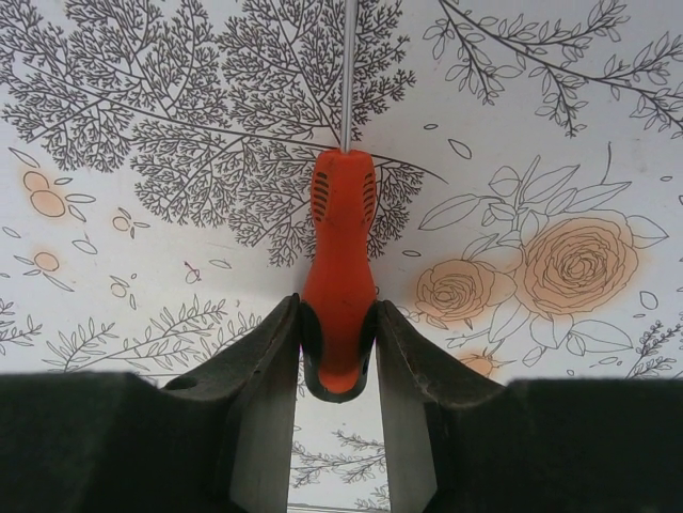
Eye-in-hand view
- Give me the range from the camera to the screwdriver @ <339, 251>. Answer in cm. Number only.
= 12.3
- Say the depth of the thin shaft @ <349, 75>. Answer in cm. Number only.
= 11.5
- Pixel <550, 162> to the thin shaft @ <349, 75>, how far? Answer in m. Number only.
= 0.065
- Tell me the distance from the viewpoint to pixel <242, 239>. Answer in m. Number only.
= 0.142
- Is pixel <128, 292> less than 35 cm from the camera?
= Yes.
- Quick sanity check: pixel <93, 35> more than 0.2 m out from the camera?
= No.
